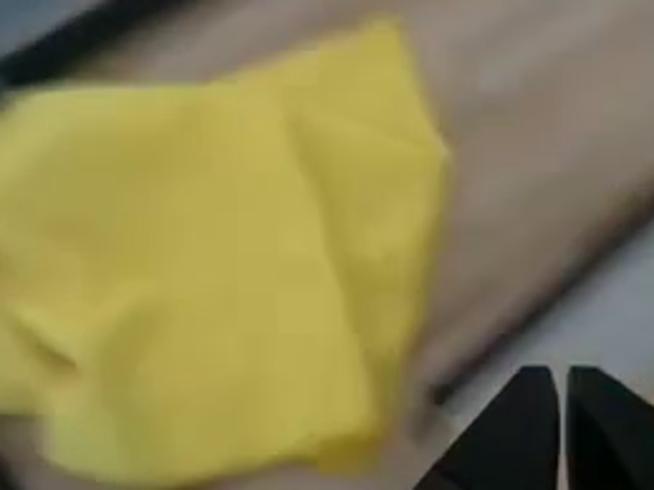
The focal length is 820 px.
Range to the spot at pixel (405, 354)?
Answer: around 17.4 inches
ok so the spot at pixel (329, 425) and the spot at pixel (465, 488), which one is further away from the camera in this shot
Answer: the spot at pixel (329, 425)
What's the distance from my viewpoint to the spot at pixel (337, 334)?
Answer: around 17.1 inches
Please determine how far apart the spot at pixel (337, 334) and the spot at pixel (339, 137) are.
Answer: around 4.4 inches
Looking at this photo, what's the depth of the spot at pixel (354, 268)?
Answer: around 17.8 inches
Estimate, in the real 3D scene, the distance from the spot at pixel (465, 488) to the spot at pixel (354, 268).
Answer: around 15.1 inches
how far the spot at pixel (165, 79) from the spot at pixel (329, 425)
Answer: around 8.9 inches
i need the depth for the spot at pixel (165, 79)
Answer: around 19.8 inches
